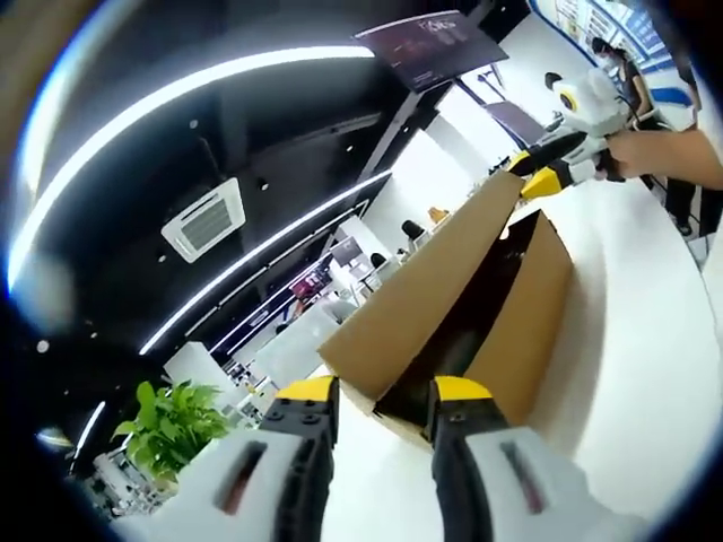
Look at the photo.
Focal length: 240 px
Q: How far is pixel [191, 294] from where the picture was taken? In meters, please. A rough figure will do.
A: It's 3.03m away.
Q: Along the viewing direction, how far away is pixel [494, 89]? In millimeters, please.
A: That's 1159mm.
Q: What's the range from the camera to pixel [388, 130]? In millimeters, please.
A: Roughly 3984mm.
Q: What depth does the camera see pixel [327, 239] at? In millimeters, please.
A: 5949mm, roughly.
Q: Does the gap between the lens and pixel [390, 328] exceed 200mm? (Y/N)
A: N
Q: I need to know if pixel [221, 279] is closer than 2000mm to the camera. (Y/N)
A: N
